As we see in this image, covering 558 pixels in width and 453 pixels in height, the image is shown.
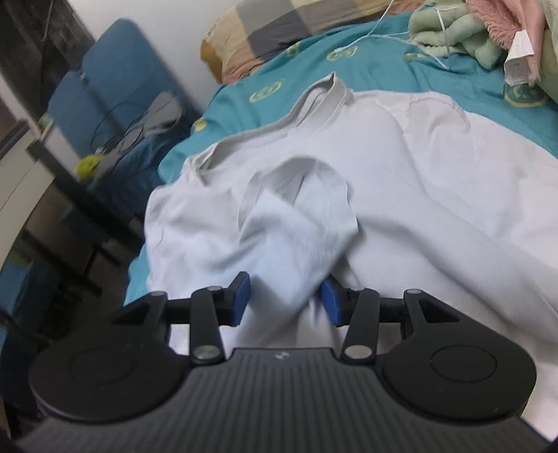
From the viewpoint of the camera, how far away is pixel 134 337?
5.6cm

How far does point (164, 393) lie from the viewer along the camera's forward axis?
1.60 inches

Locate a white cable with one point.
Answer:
[369, 34]

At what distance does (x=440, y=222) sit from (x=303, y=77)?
1.394 feet

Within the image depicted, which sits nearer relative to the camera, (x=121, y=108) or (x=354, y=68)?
(x=354, y=68)

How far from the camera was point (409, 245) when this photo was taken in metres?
0.12

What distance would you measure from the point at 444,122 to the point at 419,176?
2.60 inches

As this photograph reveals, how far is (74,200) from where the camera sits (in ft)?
1.78

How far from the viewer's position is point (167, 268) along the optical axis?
0.18m

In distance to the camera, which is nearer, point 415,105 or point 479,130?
point 479,130

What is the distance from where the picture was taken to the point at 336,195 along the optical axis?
149mm

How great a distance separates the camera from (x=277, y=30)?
1.913 feet

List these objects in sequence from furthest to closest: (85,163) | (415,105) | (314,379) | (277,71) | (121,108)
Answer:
(121,108) → (85,163) → (277,71) → (415,105) → (314,379)

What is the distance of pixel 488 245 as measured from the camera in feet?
0.31

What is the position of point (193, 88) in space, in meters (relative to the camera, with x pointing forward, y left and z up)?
(0.999, 0.405, 0.574)

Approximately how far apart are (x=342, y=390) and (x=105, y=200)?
1.05m

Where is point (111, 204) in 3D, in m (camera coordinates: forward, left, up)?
(0.852, 0.674, 0.054)

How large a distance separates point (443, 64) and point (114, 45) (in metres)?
1.21
